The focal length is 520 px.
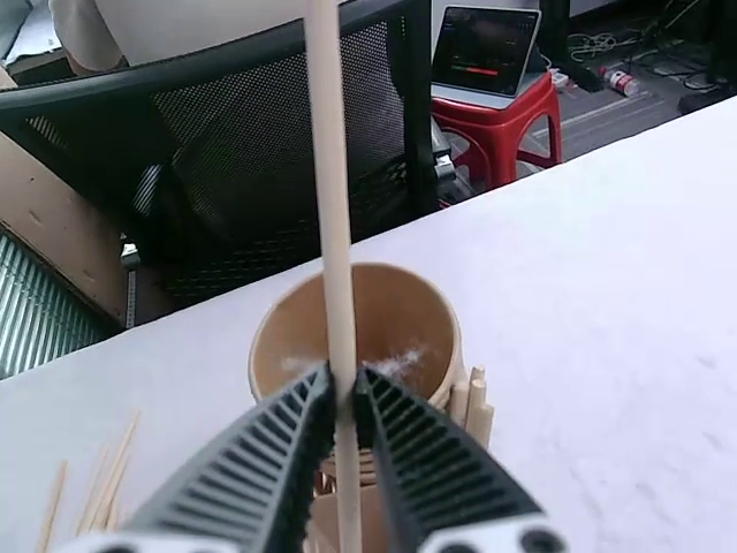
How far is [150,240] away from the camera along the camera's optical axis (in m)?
0.734

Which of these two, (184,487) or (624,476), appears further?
(624,476)

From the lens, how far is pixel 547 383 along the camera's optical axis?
1.164ft

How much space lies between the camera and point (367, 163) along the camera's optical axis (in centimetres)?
71.3

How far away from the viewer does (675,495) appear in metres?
0.288

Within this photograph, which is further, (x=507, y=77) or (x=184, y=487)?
(x=507, y=77)

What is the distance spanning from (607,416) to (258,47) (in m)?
0.448

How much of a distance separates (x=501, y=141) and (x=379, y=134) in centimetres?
69.1

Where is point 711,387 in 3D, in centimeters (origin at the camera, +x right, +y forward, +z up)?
(21.1, 32.3, -6.7)

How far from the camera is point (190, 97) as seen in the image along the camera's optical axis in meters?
0.547

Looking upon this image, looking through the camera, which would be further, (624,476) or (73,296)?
(73,296)

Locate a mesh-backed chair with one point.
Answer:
(232, 151)

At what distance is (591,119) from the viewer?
5.861 ft

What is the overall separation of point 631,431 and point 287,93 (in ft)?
1.526

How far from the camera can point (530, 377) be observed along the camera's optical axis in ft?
1.184

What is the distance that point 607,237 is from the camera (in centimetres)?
42.6

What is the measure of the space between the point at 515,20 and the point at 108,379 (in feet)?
3.944

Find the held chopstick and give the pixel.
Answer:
(328,173)

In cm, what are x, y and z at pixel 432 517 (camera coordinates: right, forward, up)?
(1.0, 8.3, -3.8)
